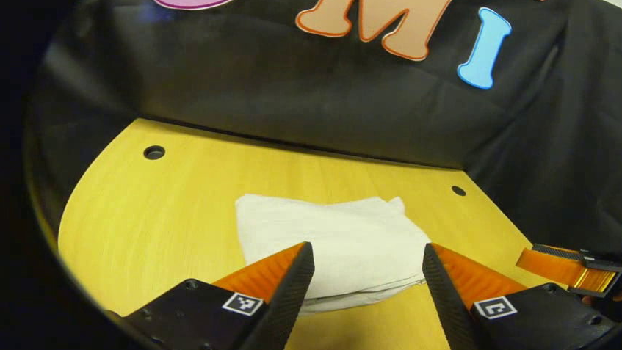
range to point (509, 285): 2.8in
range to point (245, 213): 13.2in
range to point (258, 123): 19.2in
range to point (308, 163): 20.9in
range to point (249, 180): 17.0in
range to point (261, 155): 20.2in
